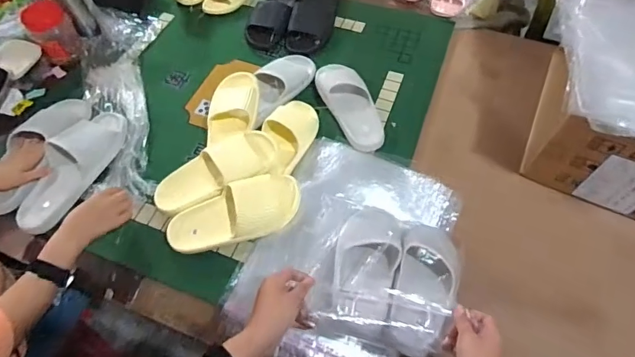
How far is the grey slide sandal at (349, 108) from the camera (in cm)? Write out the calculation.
Edge pixels: (327, 64), (379, 149)
Physical span: about 22.1 cm
Span in the image = sqrt((379 - 327)^2 + (149 - 64)^2) = 100 px
Focal length: about 420 px
Distance = focal length * physical span / span in the image = 420 * 22.1 / 100 = 92.8 cm
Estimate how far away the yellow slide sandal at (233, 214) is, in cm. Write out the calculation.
Edge pixels: (166, 230), (301, 197)
Physical span: about 26.0 cm
Span in the image = sqrt((301 - 166)^2 + (230 - 197)^2) = 139 px
Distance = focal length * physical span / span in the image = 420 * 26.0 / 139 = 78.6 cm
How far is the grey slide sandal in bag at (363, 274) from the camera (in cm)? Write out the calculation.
Edge pixels: (377, 209), (351, 334)
Physical span: about 20.7 cm
Span in the image = sqrt((377 - 351)^2 + (334 - 209)^2) = 128 px
Distance = focal length * physical span / span in the image = 420 * 20.7 / 128 = 67.9 cm
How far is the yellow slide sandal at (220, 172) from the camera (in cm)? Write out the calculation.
Edge pixels: (153, 198), (275, 144)
Physical span: about 26.1 cm
Span in the image = sqrt((275 - 153)^2 + (198 - 144)^2) = 133 px
Distance = focal length * physical span / span in the image = 420 * 26.1 / 133 = 82.4 cm
